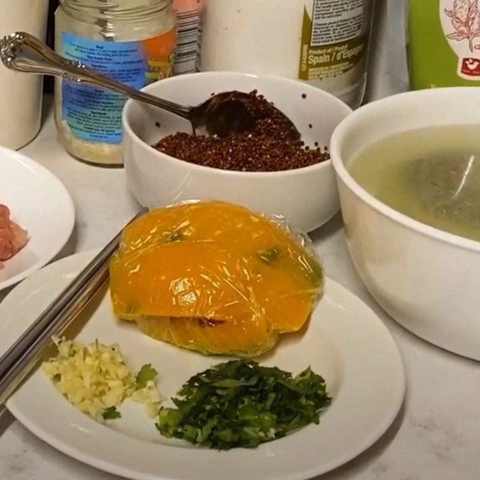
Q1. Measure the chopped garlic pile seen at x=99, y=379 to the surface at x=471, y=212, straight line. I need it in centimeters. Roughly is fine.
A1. About 24 cm, straight-line.

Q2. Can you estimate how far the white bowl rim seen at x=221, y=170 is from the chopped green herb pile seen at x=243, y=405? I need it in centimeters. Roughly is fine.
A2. Just about 17 cm.

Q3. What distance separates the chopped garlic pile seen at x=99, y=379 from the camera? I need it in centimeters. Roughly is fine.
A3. Around 79 cm.

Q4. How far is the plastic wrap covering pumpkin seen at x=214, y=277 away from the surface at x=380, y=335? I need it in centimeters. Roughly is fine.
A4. roughly 10 cm

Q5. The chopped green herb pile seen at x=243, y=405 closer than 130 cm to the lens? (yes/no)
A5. yes

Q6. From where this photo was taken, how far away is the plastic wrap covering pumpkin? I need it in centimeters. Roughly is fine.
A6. I'd say 83 cm.

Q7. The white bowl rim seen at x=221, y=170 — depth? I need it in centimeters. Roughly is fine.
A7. That's 88 cm.

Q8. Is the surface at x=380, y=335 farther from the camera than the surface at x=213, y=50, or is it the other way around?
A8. It would be the surface at x=213, y=50.

